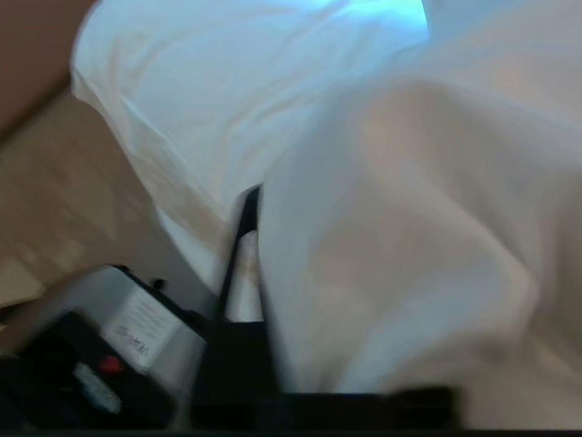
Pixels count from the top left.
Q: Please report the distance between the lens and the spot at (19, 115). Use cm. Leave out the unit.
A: 115.8
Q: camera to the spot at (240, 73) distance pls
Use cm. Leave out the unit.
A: 36.3
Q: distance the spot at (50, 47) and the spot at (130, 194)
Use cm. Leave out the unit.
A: 51.4
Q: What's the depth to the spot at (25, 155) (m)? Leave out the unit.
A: 1.157
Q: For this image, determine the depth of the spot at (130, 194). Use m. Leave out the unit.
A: 1.038
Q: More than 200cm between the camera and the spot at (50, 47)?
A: no
